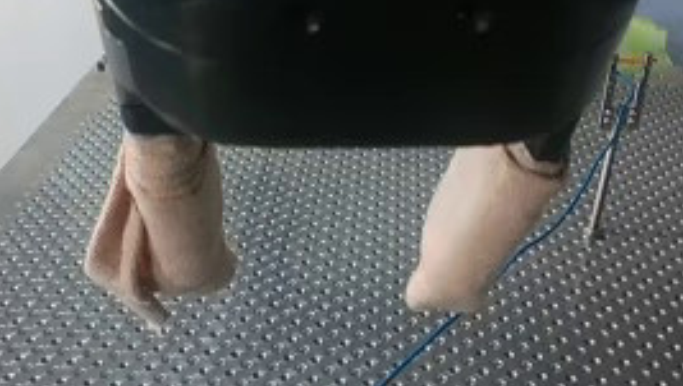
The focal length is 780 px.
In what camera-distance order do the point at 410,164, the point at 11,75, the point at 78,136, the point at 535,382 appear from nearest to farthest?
the point at 535,382
the point at 410,164
the point at 78,136
the point at 11,75

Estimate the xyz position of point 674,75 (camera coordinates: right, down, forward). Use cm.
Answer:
(41.5, -14.7, 101.8)

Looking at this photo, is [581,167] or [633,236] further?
[581,167]

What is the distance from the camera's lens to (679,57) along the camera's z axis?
1.100 metres

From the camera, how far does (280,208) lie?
0.747m

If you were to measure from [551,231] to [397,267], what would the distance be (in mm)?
153

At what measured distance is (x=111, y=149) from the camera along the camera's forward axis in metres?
0.853

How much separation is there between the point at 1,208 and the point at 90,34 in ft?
2.854

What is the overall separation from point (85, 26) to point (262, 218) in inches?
38.50

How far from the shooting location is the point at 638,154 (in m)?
0.842

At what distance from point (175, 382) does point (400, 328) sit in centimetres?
17.7

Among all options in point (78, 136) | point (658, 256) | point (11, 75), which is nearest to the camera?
point (658, 256)

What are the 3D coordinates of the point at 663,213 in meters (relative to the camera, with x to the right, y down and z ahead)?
(0.297, 0.020, 0.748)

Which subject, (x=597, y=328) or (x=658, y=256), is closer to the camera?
(x=597, y=328)

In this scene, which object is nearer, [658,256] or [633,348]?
[633,348]

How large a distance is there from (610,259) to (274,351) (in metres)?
0.305

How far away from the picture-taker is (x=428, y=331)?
1.987 ft

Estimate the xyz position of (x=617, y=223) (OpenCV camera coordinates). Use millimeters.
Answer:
(251, 29, 732)

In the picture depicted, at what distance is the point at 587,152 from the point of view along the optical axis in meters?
0.845

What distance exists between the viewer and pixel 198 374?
562 millimetres

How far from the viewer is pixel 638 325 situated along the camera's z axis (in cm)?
61.6

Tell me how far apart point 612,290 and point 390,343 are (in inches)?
7.68

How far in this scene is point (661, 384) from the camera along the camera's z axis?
1.853ft
